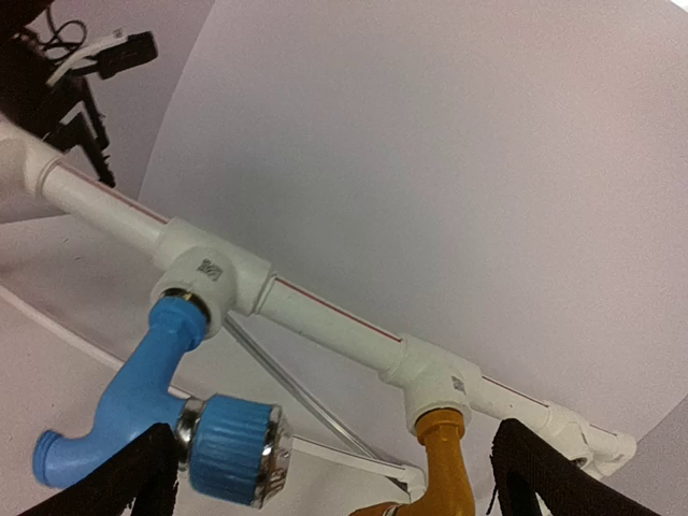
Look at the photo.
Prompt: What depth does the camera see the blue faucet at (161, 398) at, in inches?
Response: ~4.6 in

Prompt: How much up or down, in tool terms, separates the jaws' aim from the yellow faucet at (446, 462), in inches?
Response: down by 2.6 in

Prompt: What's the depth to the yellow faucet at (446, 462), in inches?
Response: ~6.0 in

